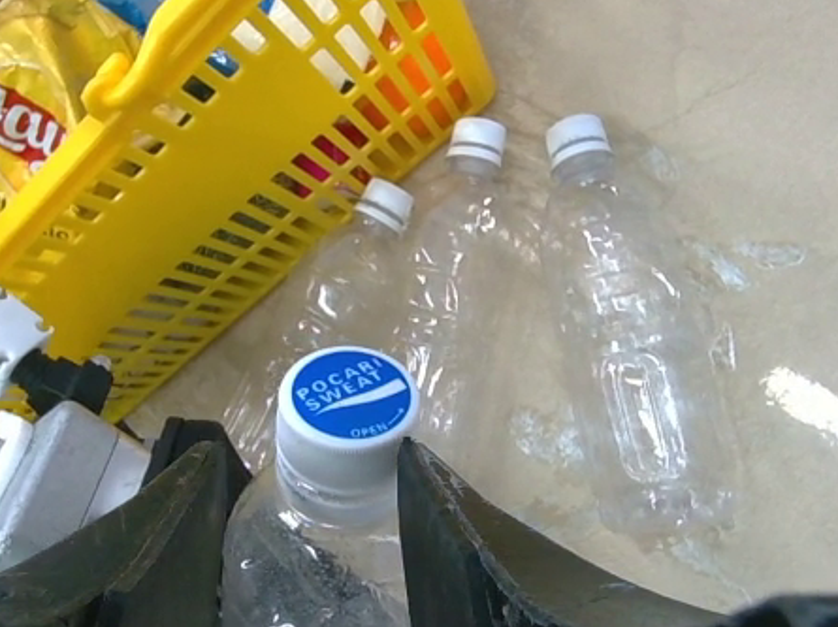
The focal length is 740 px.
Suppose something hits the white cap at (347, 398) on the side next to the bottle cap at (477, 138). Does the white cap at (347, 398) move right or left in the image? Return JSON. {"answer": "left"}
Would a block dropped immediately to the image-left of the bottle cap at (477, 138) crowd the space between the bottle cap at (477, 138) and the white cap at (347, 398)? Return JSON. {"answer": "yes"}
